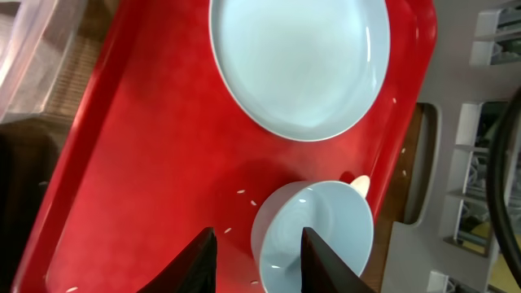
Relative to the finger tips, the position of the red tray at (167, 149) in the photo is higher.
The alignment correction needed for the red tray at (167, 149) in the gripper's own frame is 7 cm to the left and 2 cm down.
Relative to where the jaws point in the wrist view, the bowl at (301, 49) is 5 cm up.
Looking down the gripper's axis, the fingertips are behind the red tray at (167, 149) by 12 cm.
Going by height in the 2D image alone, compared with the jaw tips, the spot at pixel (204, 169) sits higher.
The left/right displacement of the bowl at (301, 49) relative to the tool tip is 4 cm to the right.
